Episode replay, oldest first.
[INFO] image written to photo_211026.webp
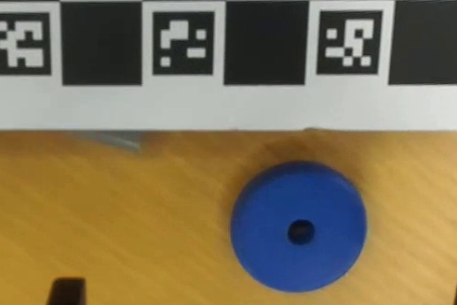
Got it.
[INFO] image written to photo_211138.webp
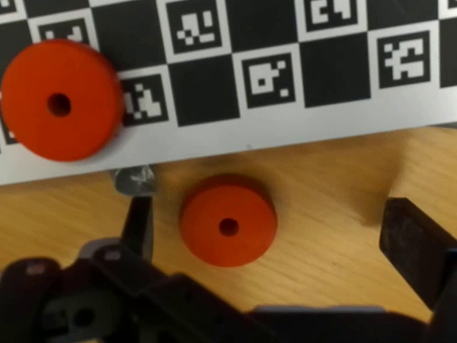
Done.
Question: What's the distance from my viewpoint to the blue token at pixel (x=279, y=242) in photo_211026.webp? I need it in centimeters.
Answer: ~19.3 cm

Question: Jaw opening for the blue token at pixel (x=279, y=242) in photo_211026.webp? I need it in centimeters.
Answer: ~3.8 cm

